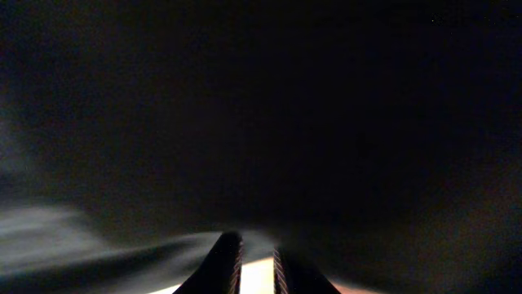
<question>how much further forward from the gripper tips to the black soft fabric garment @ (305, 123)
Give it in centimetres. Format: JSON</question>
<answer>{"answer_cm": 2.2}</answer>
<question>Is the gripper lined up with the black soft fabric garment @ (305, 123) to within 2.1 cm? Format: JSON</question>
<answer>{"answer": false}</answer>
